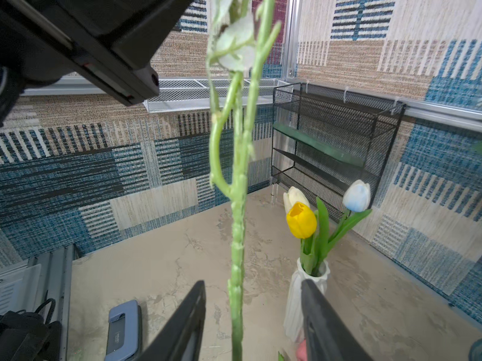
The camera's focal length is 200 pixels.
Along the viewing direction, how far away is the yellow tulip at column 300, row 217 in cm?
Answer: 22.5 centimeters
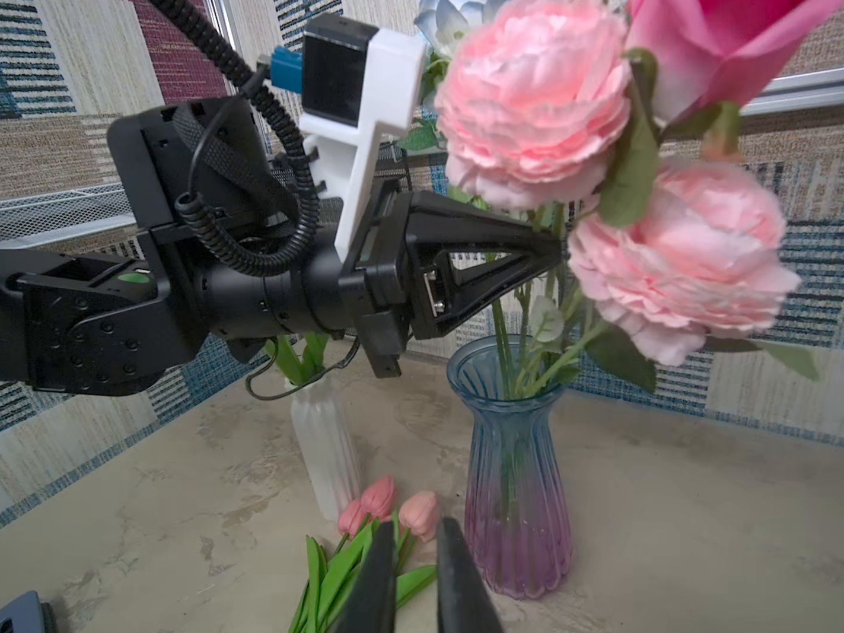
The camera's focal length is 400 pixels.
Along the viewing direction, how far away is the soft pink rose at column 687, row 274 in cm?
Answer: 13.9 centimeters
